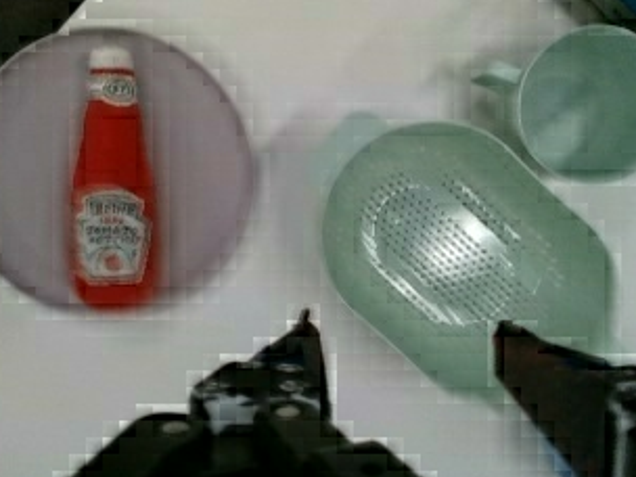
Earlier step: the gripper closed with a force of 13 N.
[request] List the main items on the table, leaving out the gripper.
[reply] Ketchup bottle, plate, strainer, mug
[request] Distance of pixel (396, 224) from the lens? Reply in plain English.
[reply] Pixel (396, 224) sits about 532 mm away.
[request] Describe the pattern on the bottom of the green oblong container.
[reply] It has a grid of many small holes.
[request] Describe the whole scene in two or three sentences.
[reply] A red ketchup bottle lies on a round, pale purple plate on a white surface. To the right are a green strainer with rounded ends and a green mug. Dark gripper fingers reach in from the bottom of the view.
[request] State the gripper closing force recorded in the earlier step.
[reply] 13 N
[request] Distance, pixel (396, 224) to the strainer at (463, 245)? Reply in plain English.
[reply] Approximately 57 mm.
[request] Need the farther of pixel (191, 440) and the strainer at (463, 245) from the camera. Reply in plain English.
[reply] The strainer at (463, 245).
